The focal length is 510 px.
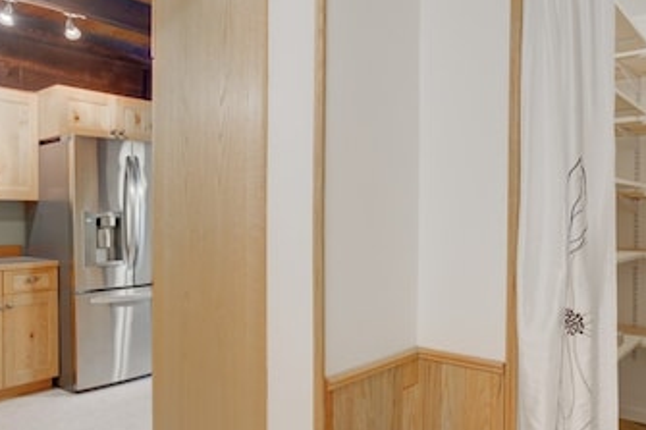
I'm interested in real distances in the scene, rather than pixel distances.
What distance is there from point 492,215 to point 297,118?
0.67 m

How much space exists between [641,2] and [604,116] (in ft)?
7.71

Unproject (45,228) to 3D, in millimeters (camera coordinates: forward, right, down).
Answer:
(4187, -2155, 111)

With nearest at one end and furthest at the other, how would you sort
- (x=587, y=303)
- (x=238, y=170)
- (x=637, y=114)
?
1. (x=587, y=303)
2. (x=238, y=170)
3. (x=637, y=114)

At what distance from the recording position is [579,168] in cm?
142

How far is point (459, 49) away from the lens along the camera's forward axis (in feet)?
5.40

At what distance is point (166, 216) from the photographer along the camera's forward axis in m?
1.95

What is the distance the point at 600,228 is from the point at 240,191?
1.08 meters

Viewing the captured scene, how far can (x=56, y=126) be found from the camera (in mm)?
4107

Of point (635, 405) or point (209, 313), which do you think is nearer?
point (209, 313)

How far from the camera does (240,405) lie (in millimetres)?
1664

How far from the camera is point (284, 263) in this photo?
150 centimetres

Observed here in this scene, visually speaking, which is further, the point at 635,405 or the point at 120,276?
the point at 120,276

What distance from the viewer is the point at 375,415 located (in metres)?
1.55

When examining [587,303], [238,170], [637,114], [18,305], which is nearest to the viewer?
[587,303]

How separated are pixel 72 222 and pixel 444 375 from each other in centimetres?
321

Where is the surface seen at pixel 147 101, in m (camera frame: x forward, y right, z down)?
(4.94, -1.61, -1.06)

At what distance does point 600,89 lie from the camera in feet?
4.62

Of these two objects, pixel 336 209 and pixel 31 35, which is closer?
pixel 336 209

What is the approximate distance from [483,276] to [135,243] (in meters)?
3.22

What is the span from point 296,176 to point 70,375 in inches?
133

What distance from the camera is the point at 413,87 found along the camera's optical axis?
1.72m

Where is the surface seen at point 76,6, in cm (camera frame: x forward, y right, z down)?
(360, -164, -139)
